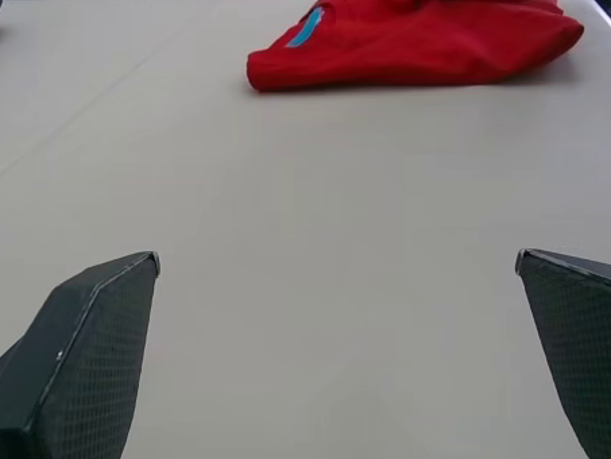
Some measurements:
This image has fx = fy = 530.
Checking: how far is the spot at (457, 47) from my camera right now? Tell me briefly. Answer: The spot at (457, 47) lies at roughly 394mm from the camera.
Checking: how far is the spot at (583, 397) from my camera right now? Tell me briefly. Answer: The spot at (583, 397) lies at roughly 83mm from the camera.
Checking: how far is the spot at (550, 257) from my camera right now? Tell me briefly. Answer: The spot at (550, 257) lies at roughly 93mm from the camera.
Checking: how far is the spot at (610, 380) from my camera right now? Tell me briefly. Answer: The spot at (610, 380) lies at roughly 76mm from the camera.
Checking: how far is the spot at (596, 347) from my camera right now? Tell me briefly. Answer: The spot at (596, 347) lies at roughly 79mm from the camera.
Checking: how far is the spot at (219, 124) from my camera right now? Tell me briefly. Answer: The spot at (219, 124) lies at roughly 367mm from the camera.
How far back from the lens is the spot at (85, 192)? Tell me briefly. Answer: The depth at the spot at (85, 192) is 303mm.
